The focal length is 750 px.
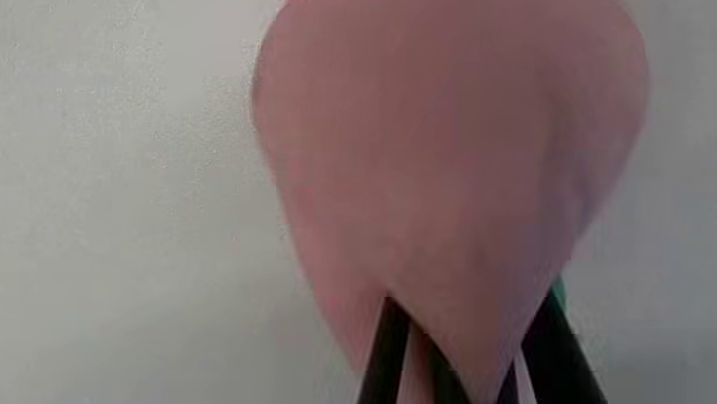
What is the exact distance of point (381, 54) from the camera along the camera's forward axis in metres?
0.14

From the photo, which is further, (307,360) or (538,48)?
(307,360)

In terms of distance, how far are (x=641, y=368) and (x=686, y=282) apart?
0.069 ft

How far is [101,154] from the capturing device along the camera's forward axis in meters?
0.16

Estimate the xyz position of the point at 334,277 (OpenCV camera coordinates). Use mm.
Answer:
(-5, 16, 153)

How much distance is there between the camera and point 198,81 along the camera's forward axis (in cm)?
15.3

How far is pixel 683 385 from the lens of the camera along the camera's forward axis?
156mm

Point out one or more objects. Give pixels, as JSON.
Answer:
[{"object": "peach", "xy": [445, 120]}]

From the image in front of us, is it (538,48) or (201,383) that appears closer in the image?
(538,48)

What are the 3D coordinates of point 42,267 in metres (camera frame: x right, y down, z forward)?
(-0.068, 0.014, 0.162)

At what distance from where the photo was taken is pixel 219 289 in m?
0.16

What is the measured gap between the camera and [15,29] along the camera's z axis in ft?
0.51

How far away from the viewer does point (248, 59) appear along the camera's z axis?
15.2 cm

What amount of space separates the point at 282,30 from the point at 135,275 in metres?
0.06

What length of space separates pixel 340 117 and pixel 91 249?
0.06m

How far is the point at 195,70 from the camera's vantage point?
0.15m

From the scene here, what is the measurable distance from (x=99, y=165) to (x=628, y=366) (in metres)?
0.12
